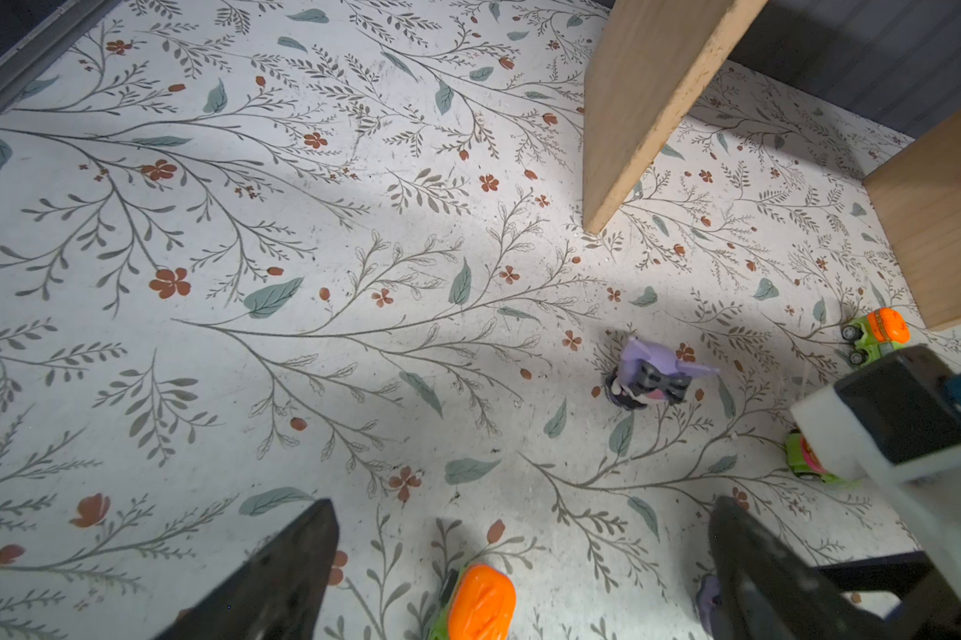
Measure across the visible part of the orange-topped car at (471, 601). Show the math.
Actual size ≈ 3.1 cm
Edges: (446, 601), (516, 601)
Size in pixels = 516 - 446 = 70 px
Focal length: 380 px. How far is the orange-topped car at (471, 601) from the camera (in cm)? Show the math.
Distance from the camera = focal length * actual size / size in pixels = 380 * 3.1 / 70 = 16.8 cm
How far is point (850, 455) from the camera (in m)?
0.140
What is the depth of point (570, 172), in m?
0.335
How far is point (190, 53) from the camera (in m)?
0.273
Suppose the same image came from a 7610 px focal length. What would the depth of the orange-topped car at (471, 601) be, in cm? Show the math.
Distance from the camera = focal length * actual size / size in pixels = 7610 * 3.1 / 70 = 337.0 cm
